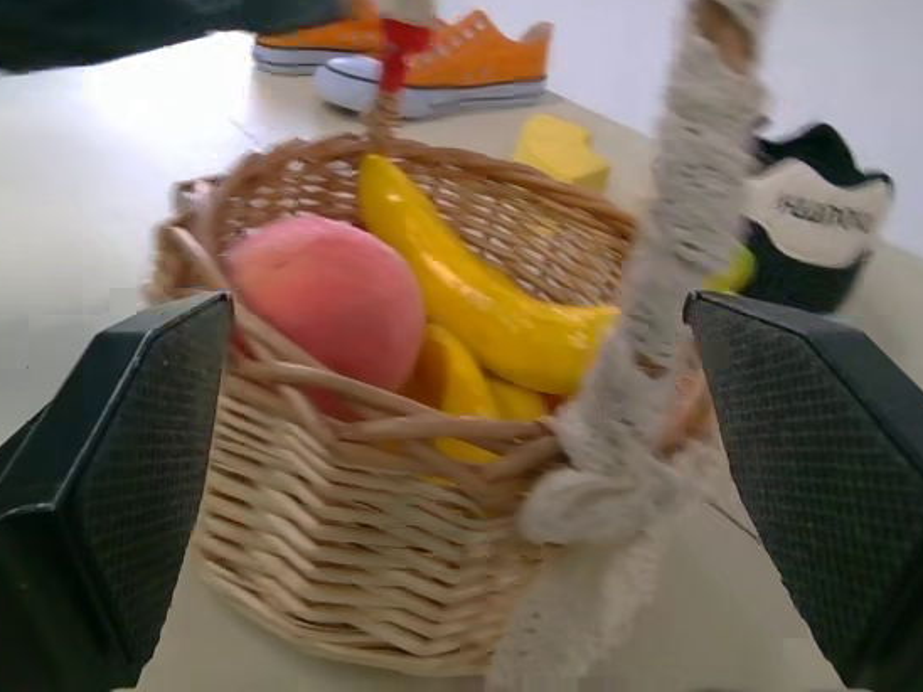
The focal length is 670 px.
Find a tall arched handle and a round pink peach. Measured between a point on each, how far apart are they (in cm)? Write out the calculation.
Tall arched handle: pixel (659, 219), depth ≈ 11.8 cm
Round pink peach: pixel (330, 297), depth ≈ 17.7 cm
Offset in the image plane ≈ 6.6 cm
Depth offset = 17.7 - 11.8 = 5.9 cm
Distance = sqrt(offset in the image plane^2 + depth offset^2) = sqrt(6.6^2 + 5.9^2) = 8.9 cm
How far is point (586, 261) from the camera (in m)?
0.291
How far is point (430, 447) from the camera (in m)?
0.143
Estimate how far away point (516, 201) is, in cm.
30.5
